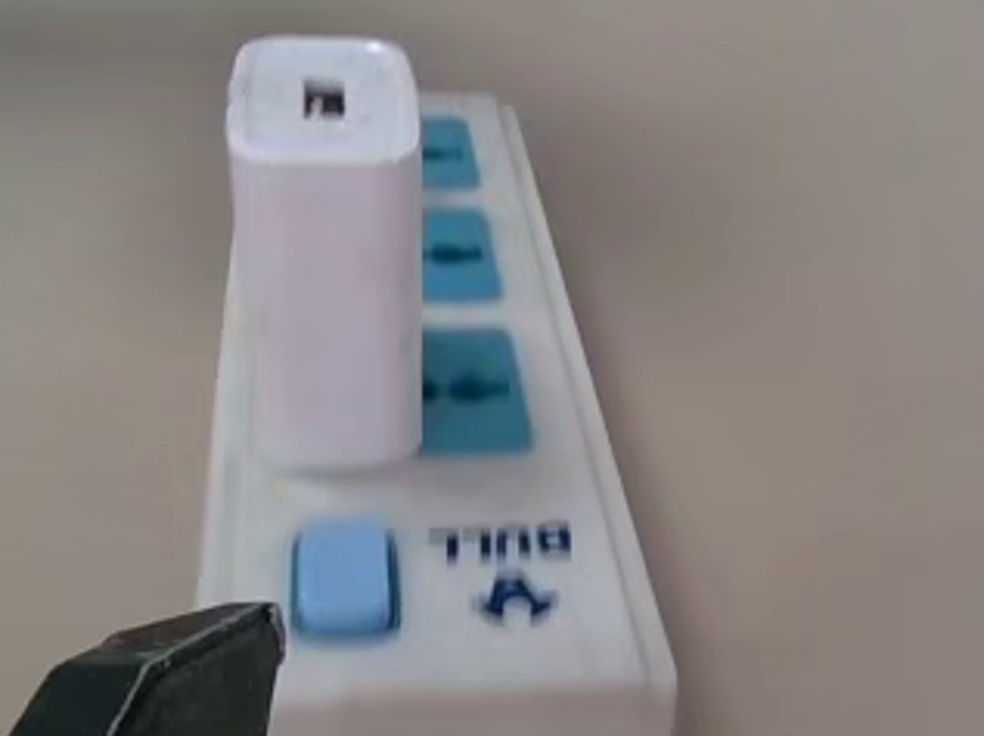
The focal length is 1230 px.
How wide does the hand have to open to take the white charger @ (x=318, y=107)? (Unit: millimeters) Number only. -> 23
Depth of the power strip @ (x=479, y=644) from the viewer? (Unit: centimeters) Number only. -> 15.3
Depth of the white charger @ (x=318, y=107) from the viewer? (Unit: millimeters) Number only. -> 153
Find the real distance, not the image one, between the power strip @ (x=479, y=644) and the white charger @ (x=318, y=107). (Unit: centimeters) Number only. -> 7.0
